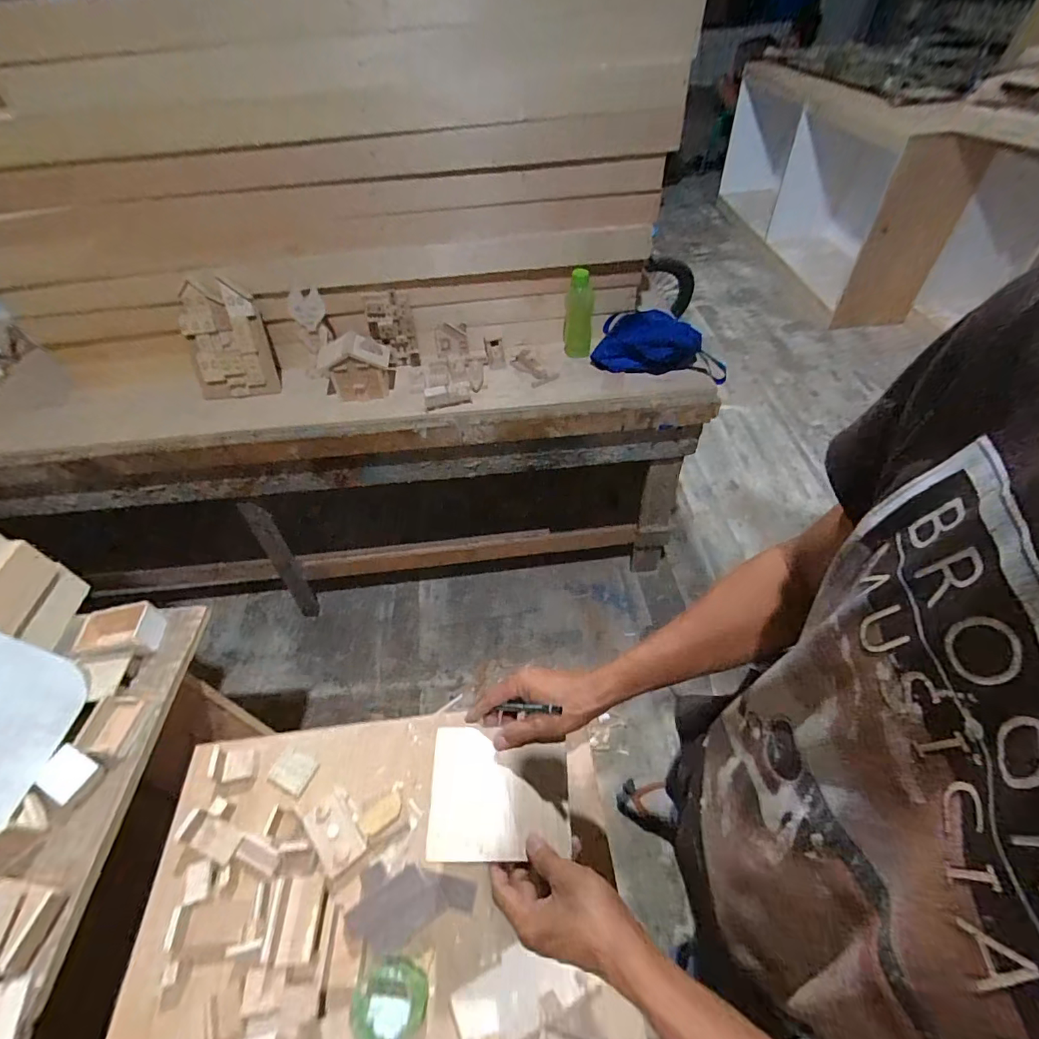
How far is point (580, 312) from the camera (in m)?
1.194
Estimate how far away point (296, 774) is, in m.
0.628
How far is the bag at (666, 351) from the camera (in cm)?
118.5
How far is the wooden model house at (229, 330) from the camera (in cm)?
119.9
